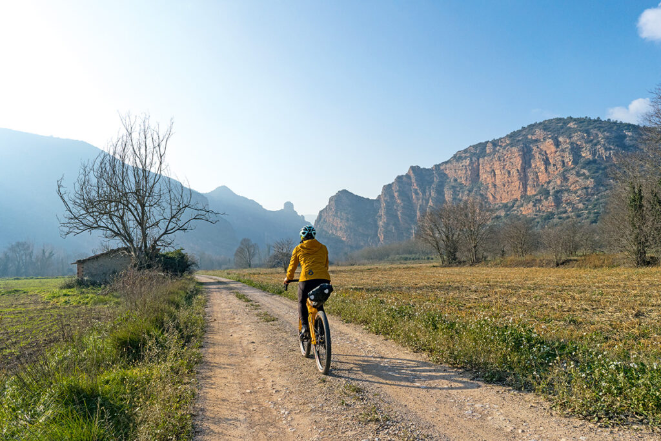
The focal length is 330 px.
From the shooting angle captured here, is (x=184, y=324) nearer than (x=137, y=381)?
No

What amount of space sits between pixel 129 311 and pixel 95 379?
5.66 metres

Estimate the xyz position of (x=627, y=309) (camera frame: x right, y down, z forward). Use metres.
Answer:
(11.03, 3.31, 12.35)

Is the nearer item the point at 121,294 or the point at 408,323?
the point at 408,323

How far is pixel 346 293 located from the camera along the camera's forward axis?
1753cm

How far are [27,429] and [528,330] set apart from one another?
8.60m

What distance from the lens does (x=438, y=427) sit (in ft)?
13.2

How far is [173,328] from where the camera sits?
31.5 feet

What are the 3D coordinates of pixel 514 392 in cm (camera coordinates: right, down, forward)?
(278, 260, 504)

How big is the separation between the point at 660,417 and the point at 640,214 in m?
40.2

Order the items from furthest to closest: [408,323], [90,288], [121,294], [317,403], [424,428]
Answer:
[90,288]
[121,294]
[408,323]
[317,403]
[424,428]

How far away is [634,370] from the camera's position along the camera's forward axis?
464 centimetres

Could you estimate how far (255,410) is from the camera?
15.8 feet

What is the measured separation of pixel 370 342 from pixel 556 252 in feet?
158

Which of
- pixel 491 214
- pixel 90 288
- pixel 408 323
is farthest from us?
pixel 491 214

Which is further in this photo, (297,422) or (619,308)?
(619,308)

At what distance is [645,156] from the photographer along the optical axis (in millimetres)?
29156

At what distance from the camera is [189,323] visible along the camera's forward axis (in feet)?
35.3

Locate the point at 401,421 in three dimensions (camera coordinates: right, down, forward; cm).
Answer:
(89, 253, 420)

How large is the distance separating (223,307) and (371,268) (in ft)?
189

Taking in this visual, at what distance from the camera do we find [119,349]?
7.80 meters

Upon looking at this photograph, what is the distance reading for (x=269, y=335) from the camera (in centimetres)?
970

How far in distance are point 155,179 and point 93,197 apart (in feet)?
14.8
